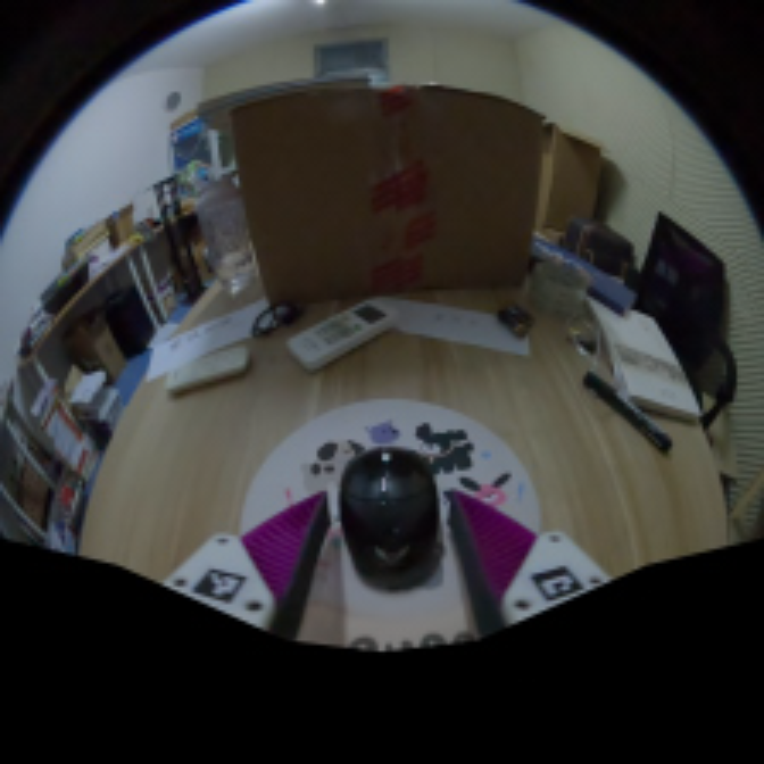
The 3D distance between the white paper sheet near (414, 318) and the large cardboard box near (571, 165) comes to 196 cm.
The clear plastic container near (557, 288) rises 5 cm from the table.
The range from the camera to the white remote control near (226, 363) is 32 cm.
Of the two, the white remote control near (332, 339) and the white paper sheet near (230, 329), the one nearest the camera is the white remote control.
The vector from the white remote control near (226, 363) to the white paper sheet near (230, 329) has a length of 10 cm.
